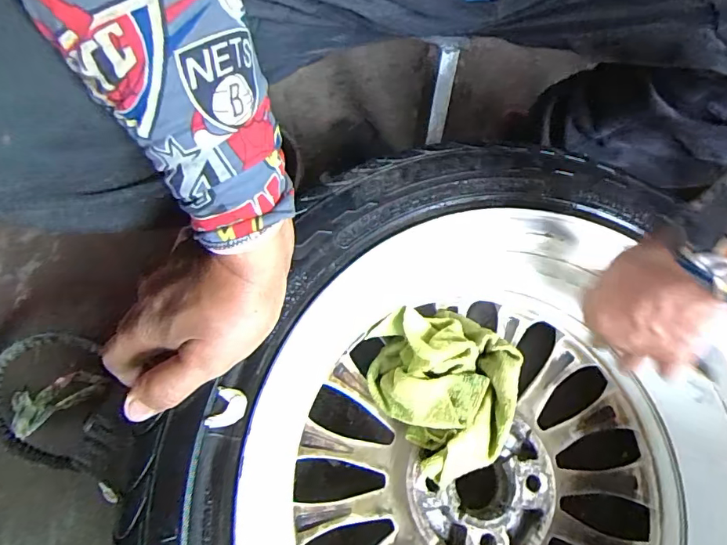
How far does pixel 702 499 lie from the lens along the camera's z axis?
0.438 meters

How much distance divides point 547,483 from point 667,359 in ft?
0.628

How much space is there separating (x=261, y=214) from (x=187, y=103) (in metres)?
0.066

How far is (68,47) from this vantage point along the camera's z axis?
0.200 meters

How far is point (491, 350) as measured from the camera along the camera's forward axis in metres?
0.479

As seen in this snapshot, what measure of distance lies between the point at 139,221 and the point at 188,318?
0.141 meters

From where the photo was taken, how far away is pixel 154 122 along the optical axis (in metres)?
0.223

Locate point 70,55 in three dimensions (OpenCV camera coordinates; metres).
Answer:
(-0.121, -0.090, 0.205)

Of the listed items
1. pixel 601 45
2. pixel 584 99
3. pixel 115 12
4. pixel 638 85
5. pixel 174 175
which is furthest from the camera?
pixel 584 99

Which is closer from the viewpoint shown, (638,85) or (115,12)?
(115,12)

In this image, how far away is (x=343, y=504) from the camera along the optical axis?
458 millimetres

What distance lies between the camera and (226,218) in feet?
0.837

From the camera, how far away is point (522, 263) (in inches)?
17.23

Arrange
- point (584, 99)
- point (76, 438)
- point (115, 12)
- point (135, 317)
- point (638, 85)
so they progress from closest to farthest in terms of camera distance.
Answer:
point (115, 12), point (135, 317), point (638, 85), point (584, 99), point (76, 438)

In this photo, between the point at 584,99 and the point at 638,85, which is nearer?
the point at 638,85

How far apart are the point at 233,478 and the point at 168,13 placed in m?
0.253

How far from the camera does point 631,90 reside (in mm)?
429

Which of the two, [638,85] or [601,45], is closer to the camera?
[601,45]

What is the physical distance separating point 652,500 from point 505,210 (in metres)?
0.343

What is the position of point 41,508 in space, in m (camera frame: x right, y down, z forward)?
(-0.360, 0.264, 0.552)

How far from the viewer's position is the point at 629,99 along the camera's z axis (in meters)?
0.433

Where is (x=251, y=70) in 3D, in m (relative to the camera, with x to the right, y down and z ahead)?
(-0.055, -0.099, 0.241)

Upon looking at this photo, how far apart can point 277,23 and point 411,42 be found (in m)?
0.452
